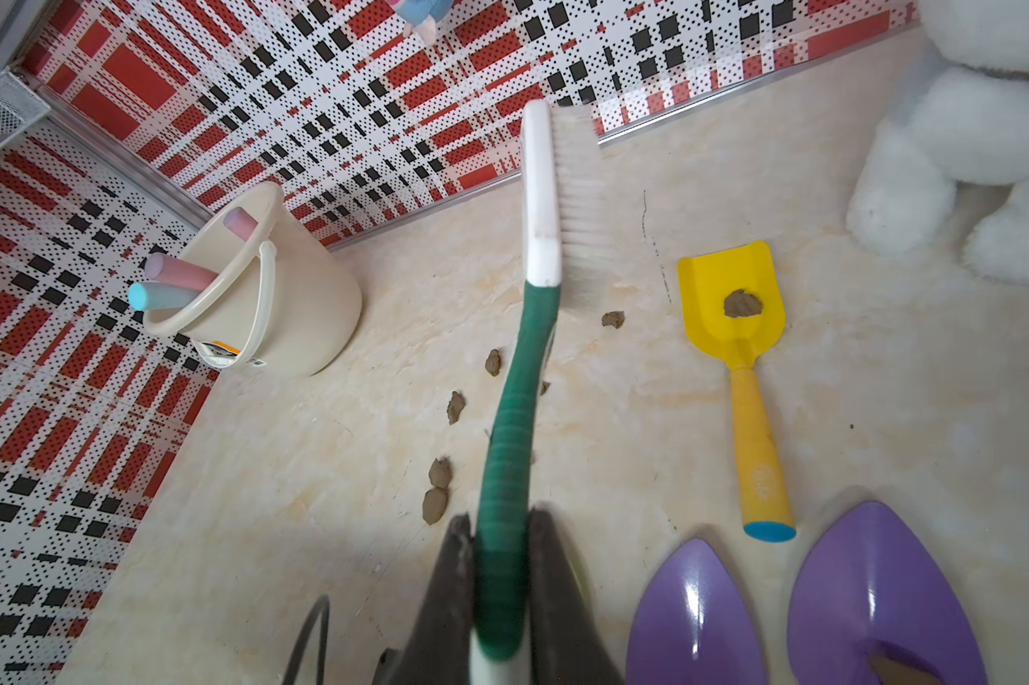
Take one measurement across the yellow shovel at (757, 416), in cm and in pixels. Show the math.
Physical span ≈ 20.0 cm
Edge pixels: (719, 251), (786, 540)
Apparent span = √((786 − 719)² + (540 − 251)²) = 297 px
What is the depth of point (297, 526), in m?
0.44
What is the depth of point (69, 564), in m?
0.57
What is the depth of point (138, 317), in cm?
68.4
